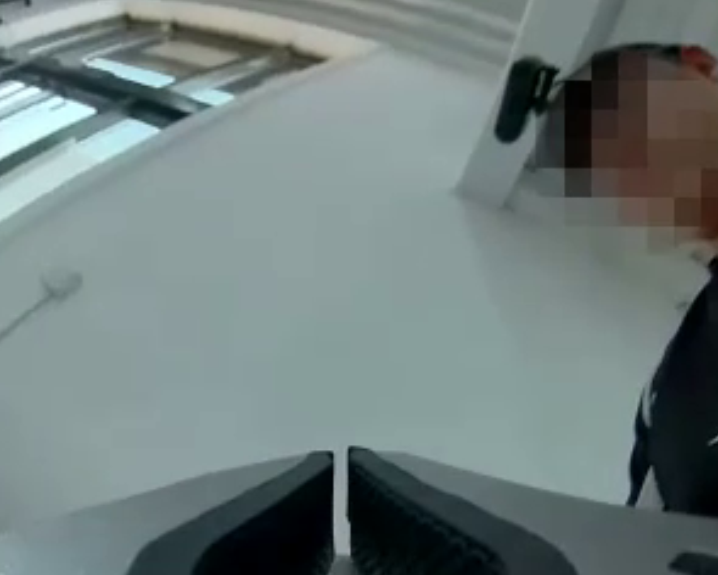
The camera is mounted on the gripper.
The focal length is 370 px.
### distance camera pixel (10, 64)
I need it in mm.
2299 mm

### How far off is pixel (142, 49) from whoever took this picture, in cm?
323.1 cm

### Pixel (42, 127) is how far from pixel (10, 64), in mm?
1739 mm

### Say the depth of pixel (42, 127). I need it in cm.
180.3 cm

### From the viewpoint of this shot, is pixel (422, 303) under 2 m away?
yes

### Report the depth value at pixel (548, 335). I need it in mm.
1071 mm

